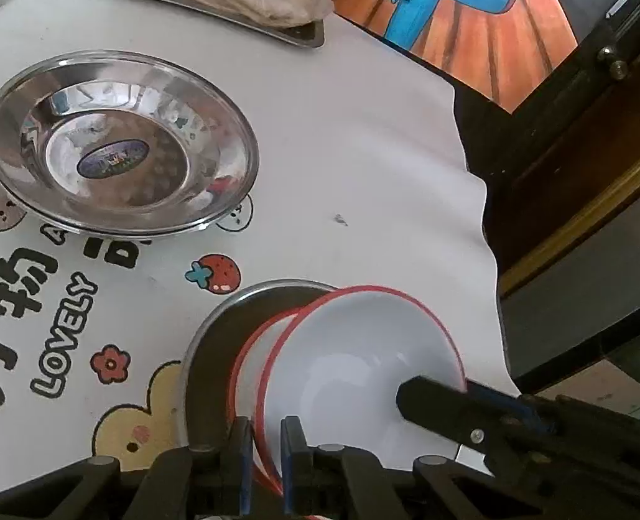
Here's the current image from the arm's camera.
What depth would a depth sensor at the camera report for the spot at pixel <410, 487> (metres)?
0.087
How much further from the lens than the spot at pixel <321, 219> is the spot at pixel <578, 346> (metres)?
0.490
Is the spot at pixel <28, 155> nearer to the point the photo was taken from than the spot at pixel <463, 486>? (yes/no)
no
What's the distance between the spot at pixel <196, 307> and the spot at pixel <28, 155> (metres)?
0.129
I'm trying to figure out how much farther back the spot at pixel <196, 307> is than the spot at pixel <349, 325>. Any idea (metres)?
0.067
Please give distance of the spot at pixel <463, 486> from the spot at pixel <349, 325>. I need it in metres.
0.094
